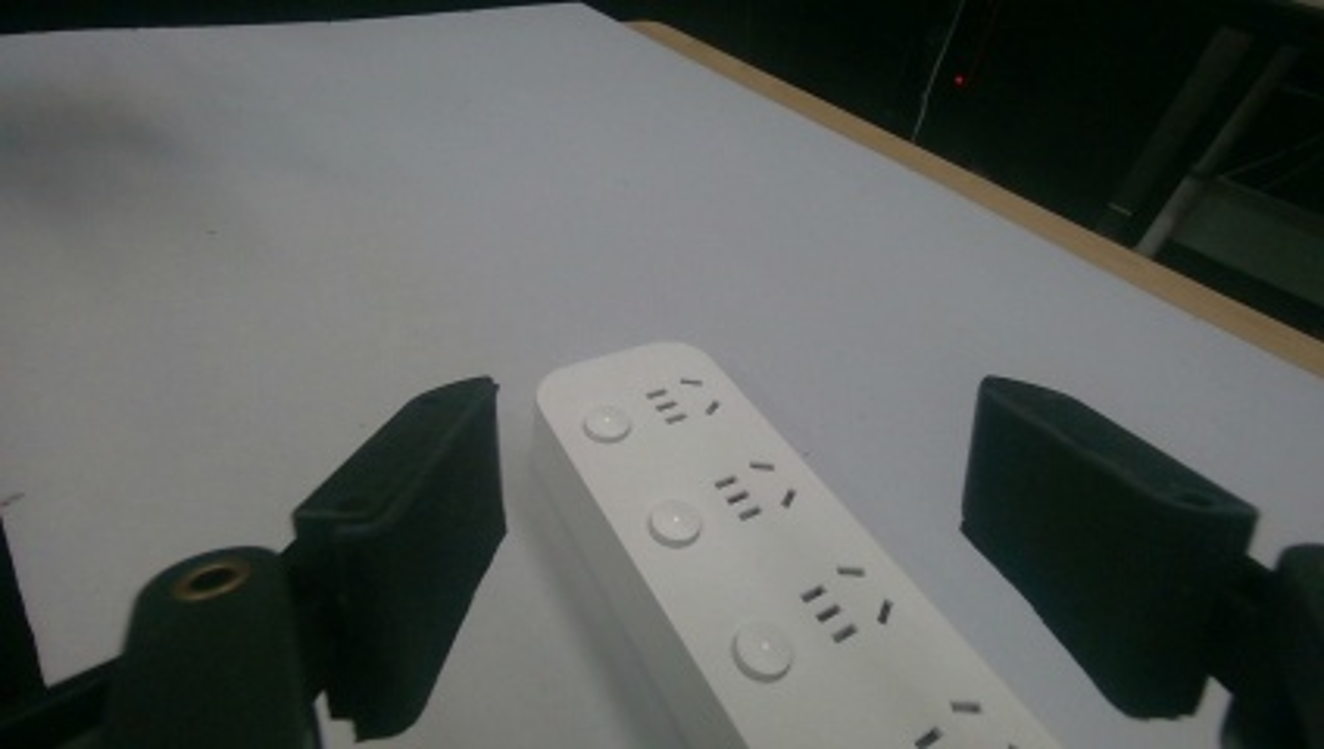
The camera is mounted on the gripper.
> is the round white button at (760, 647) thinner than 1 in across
Yes
